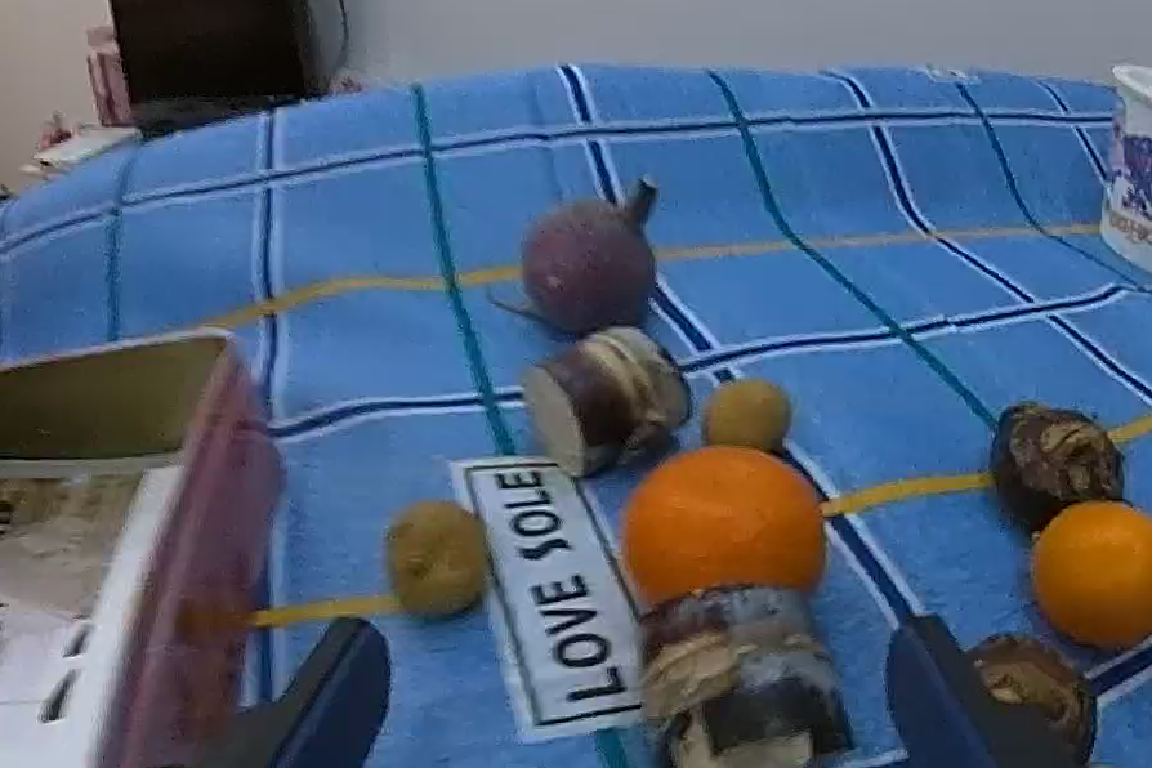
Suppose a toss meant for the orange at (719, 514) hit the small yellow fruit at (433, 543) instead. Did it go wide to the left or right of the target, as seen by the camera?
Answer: left
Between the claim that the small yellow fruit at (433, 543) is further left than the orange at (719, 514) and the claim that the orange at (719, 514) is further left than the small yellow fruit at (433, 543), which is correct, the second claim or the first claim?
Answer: the first claim
